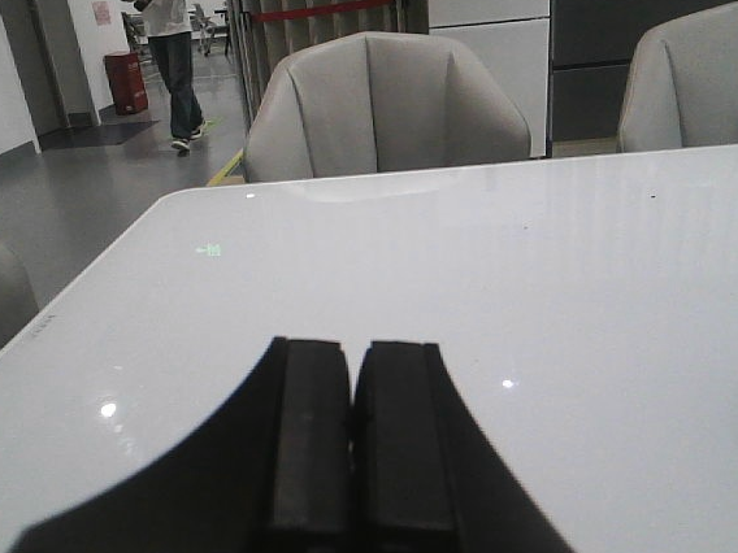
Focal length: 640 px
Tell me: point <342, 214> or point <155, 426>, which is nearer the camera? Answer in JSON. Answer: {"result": "point <155, 426>"}
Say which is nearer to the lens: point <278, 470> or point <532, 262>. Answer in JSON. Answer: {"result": "point <278, 470>"}
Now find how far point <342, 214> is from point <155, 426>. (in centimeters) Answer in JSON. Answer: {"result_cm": 39.1}
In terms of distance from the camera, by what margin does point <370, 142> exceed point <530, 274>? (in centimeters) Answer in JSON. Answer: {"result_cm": 58.1}
